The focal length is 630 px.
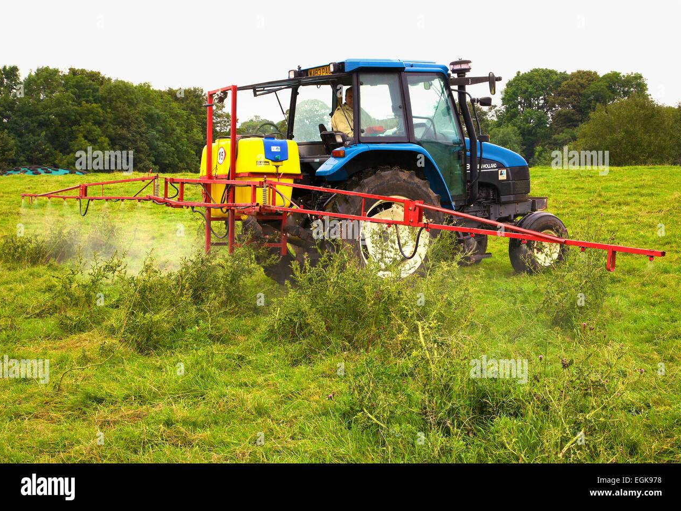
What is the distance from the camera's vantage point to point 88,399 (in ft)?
14.1

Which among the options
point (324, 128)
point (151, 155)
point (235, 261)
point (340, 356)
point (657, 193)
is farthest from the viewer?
point (151, 155)

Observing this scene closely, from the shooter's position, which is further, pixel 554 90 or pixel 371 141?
pixel 554 90

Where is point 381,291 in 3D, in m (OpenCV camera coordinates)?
(0.34, 0.30, 5.30)

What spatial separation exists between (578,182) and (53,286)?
1541 centimetres

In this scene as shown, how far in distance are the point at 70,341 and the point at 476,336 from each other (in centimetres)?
351

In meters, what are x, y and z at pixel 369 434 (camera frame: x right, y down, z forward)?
(0.17, 1.02, 3.59)

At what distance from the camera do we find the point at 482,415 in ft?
12.1

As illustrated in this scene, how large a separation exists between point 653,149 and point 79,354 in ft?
163

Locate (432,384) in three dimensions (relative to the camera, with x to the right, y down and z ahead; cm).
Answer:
(56, 78, 382)

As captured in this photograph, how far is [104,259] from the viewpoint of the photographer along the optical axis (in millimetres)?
9380

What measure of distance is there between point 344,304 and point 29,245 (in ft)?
20.6

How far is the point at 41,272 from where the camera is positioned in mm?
8693

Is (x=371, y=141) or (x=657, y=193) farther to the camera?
(x=657, y=193)

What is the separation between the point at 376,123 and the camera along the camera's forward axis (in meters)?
7.31

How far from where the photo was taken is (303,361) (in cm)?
498

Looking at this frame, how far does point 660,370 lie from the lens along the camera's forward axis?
4649 millimetres

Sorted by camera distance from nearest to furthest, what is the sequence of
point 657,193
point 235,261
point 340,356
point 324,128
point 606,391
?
point 606,391, point 340,356, point 235,261, point 324,128, point 657,193

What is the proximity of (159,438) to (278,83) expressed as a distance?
5316mm

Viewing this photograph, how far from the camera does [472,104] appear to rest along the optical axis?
8.28m

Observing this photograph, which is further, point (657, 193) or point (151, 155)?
point (151, 155)

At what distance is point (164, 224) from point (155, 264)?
530 cm

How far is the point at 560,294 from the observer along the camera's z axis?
602 centimetres
